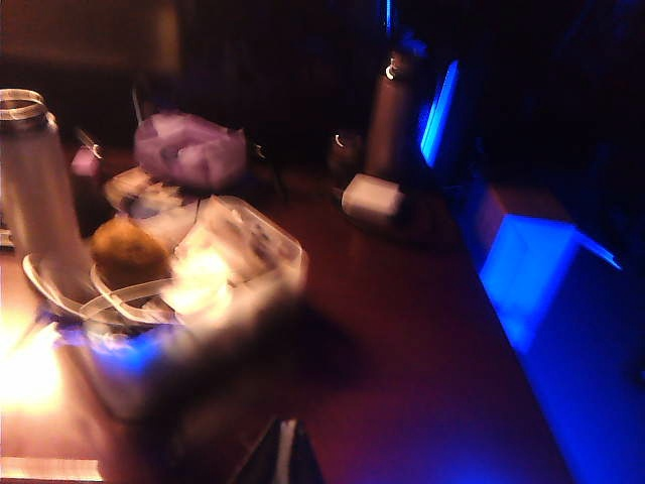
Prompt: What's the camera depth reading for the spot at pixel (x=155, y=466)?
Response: 36.4 cm

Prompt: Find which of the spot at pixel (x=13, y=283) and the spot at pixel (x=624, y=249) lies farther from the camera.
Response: The spot at pixel (x=624, y=249)

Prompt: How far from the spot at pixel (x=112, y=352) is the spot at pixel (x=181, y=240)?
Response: 17.8 cm

